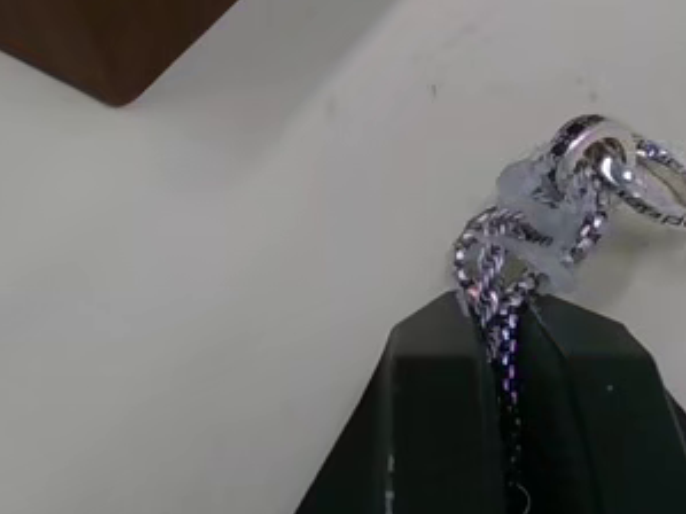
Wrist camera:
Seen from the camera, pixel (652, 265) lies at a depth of 10.9 cm.
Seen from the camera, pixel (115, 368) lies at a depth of 10.7 cm.
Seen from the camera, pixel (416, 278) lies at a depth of 11.1 cm.
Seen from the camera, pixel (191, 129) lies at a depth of 12.8 cm.
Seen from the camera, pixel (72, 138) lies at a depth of 12.8 cm.
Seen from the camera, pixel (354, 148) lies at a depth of 12.4 cm.
